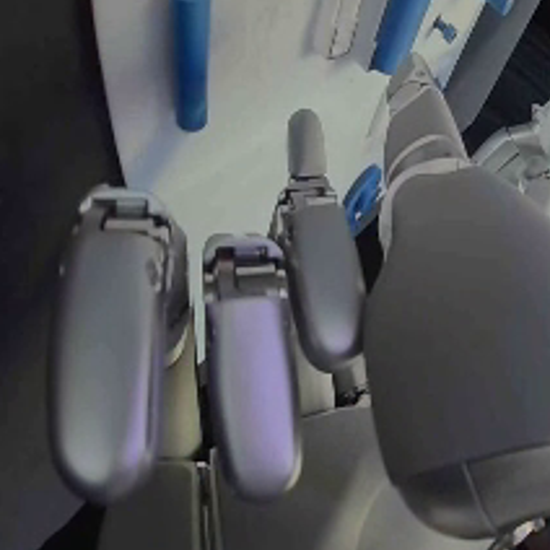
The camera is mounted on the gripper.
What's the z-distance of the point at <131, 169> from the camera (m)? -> 0.154 metres
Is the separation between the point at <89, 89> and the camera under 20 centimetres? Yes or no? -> yes
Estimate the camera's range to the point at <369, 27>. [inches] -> 6.8 inches
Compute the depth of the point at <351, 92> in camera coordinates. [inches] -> 9.5 inches
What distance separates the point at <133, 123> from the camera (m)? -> 0.139 metres
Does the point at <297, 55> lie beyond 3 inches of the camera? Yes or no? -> yes
